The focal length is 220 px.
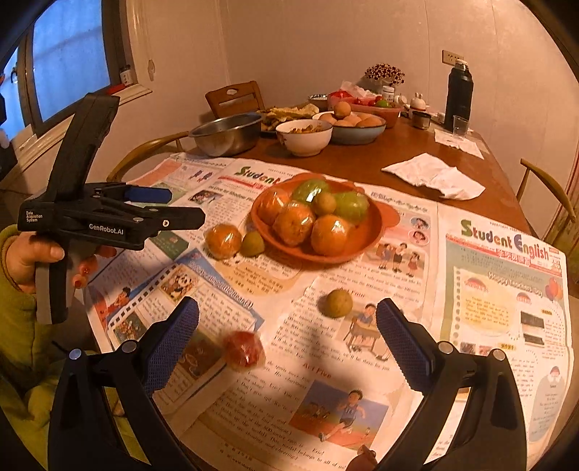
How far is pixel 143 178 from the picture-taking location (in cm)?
46.6

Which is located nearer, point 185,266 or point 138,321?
point 138,321

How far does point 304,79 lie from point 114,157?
43.70 inches

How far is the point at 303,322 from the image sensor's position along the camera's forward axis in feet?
0.579

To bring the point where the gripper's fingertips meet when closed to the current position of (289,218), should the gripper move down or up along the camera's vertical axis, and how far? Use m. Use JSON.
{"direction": "up", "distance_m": 0.057}

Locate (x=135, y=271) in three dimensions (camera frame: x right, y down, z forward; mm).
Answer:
(-195, 42, 236)

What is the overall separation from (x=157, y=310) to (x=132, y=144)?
3.488 feet

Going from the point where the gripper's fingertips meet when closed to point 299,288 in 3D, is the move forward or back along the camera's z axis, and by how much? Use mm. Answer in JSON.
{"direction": "forward", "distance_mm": 73}

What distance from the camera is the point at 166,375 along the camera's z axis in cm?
6.7

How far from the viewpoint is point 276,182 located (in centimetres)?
34.7

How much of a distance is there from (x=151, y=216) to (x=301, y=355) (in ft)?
0.495

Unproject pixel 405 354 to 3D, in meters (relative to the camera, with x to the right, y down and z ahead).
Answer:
(0.050, 0.049, 0.075)

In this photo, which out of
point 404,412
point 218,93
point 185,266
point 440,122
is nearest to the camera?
point 404,412

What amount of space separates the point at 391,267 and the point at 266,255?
13.2cm

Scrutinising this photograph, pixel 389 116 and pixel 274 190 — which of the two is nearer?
pixel 274 190

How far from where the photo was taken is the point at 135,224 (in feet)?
0.357

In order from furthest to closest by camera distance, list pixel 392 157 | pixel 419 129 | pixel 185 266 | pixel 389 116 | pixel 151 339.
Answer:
pixel 419 129 > pixel 389 116 > pixel 392 157 > pixel 185 266 > pixel 151 339

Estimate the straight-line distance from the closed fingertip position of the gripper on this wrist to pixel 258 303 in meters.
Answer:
0.074

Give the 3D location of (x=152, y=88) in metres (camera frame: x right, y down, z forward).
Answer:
(-0.698, -0.778, 0.797)

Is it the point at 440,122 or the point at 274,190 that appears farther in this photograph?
the point at 440,122

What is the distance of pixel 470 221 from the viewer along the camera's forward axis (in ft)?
0.767

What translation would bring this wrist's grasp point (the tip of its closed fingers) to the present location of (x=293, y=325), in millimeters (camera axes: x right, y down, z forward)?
(4, 36, 46)

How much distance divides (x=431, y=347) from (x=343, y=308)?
102 mm

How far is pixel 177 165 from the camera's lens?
1.593 feet

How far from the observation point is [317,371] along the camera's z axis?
0.144m

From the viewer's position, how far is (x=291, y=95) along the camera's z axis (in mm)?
1150

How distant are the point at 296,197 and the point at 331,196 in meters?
0.051
